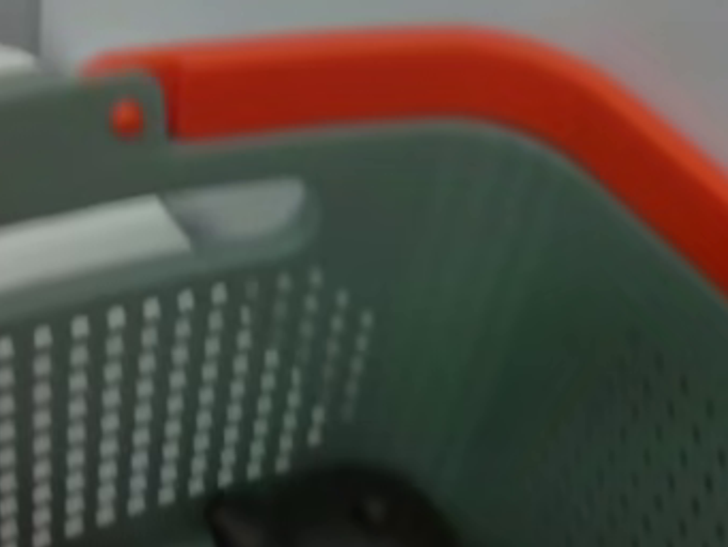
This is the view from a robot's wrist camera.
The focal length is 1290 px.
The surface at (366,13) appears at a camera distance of 46 cm.
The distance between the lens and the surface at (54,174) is 32 cm.
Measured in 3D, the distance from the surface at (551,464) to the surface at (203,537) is 12 cm.
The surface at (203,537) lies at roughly 45 cm from the camera.
